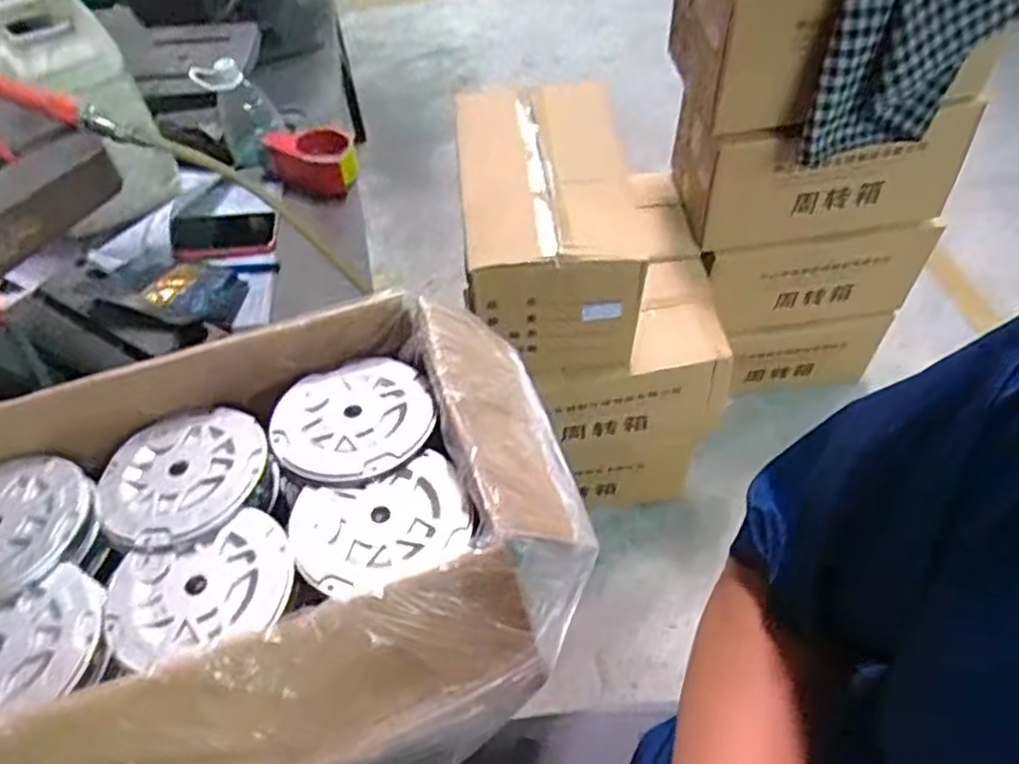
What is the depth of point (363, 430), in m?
0.59
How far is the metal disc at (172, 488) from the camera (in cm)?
57.4
